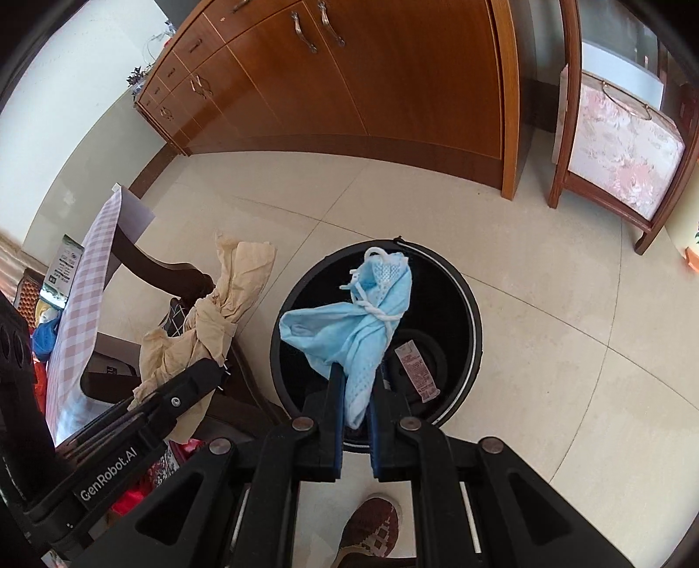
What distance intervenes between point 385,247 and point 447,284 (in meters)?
0.087

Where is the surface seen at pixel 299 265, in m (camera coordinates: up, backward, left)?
(0.091, -0.688, 0.139)

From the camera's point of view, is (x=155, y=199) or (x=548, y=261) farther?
(x=155, y=199)

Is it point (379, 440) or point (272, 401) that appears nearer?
point (379, 440)

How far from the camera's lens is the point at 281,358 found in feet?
1.021

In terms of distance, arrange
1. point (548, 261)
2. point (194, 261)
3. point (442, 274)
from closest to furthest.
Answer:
point (442, 274), point (548, 261), point (194, 261)

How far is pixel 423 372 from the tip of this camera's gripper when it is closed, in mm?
324

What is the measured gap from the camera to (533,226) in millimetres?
499

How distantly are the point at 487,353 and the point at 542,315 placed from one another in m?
0.141

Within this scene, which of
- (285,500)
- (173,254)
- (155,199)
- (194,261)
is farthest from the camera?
(155,199)

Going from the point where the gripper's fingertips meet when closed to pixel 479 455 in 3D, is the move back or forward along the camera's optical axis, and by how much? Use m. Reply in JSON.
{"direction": "back", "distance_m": 0.069}

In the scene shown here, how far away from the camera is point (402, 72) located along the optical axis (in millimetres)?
405

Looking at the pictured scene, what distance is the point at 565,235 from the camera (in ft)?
1.509

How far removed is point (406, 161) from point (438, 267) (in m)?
0.548

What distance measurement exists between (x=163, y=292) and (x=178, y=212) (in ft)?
1.888

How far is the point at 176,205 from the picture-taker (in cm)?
128.9

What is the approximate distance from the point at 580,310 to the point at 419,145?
0.550 m

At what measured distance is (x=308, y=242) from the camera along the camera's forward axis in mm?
711

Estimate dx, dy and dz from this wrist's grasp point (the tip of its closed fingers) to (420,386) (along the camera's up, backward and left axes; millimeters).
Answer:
(-102, -282, -109)

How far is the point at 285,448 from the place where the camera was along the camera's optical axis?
65 millimetres

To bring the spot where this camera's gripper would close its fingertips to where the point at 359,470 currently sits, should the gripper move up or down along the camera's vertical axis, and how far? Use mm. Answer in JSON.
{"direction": "down", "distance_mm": 285}

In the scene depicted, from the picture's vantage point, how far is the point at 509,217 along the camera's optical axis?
0.531m

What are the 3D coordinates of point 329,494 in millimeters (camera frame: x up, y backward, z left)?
(-384, -431, 45)

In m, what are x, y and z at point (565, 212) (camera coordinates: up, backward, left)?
(0.217, -0.478, -0.522)

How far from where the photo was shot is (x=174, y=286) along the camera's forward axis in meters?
0.576

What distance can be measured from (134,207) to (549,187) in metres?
1.030

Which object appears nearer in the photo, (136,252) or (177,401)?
(177,401)
